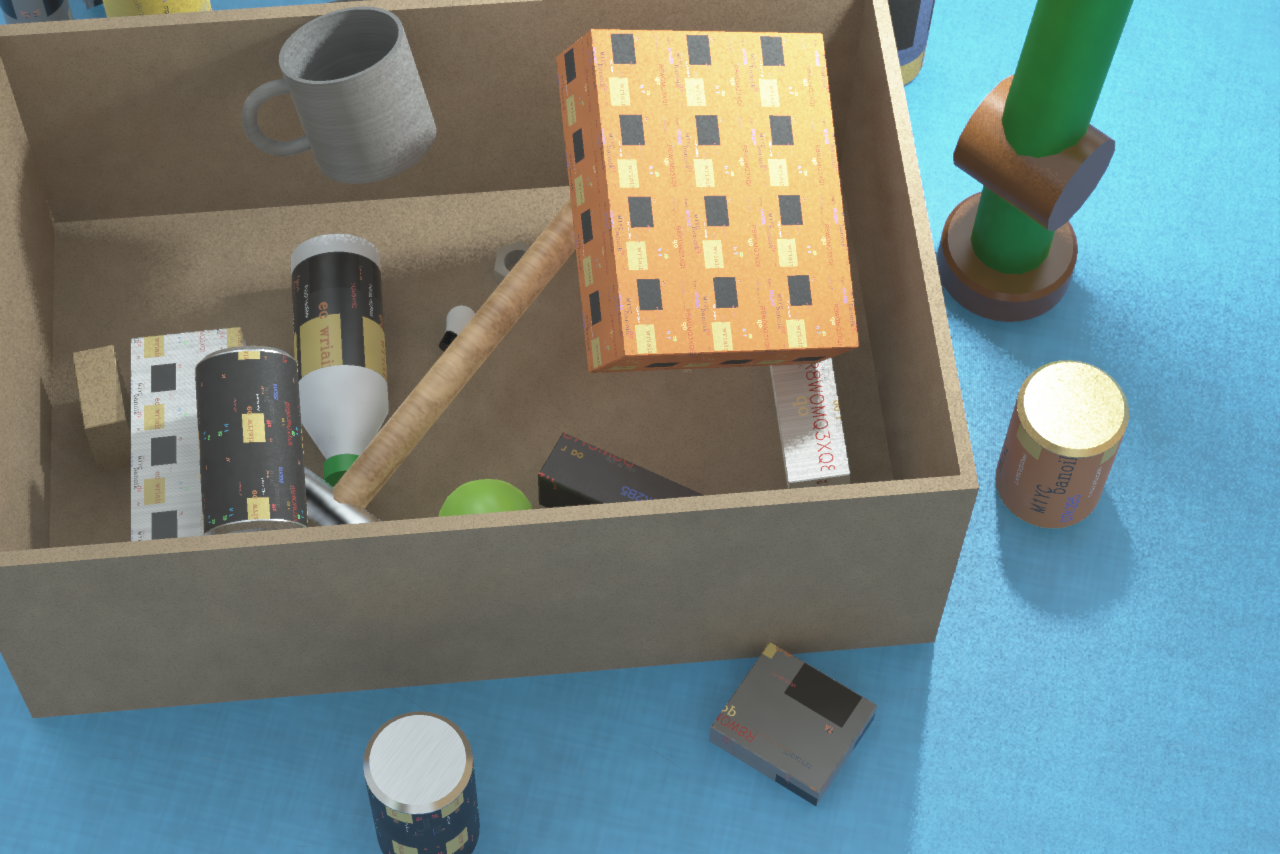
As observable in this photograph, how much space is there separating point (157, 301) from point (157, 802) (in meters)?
0.382

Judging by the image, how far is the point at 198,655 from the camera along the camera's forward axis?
1.592 meters

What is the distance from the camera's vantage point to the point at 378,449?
1676mm

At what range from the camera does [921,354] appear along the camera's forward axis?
5.254 feet

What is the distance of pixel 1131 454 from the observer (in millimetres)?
1764

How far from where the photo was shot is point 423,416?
5.524 feet

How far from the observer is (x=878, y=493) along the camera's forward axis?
1495 millimetres

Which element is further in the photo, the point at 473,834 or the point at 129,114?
the point at 129,114

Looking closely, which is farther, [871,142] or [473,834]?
[871,142]

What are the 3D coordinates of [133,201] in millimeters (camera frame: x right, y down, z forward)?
(-368, -164, 1826)

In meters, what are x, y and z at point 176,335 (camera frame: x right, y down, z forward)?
(-0.315, -0.062, 1.710)

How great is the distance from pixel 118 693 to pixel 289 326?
31.0cm

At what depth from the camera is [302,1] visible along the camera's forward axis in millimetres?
1948

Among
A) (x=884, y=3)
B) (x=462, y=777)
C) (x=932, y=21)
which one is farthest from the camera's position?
(x=932, y=21)

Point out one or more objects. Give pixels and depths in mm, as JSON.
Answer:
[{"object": "hammer", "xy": [441, 381], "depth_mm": 1688}]

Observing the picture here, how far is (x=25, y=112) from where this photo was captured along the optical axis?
1.723 meters

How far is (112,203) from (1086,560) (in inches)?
29.19

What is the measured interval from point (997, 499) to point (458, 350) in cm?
38.7
